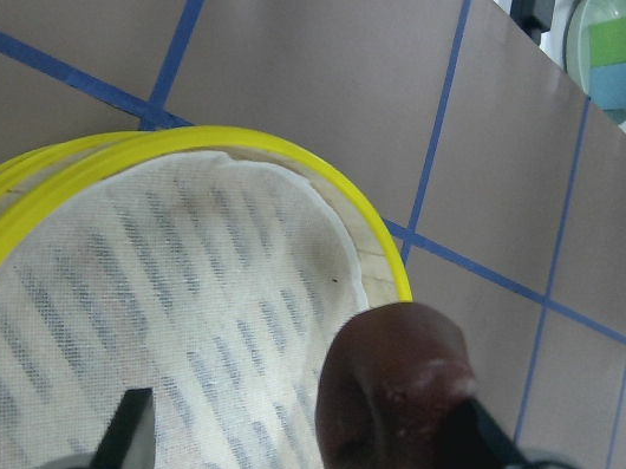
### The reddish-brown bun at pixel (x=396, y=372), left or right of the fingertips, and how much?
Roughly 2.8 cm to the right.

